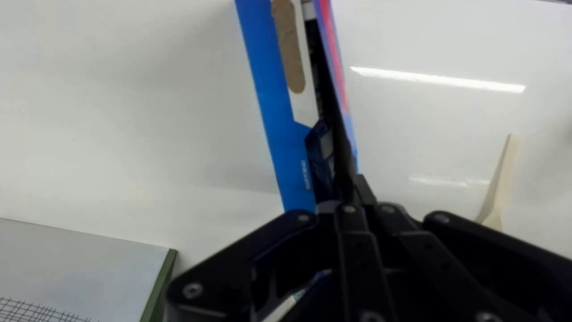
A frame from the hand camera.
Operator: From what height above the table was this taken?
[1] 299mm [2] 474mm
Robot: 1
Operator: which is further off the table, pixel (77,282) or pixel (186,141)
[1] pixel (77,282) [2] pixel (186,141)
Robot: 1
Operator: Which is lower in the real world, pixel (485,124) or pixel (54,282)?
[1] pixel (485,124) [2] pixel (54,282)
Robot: 1
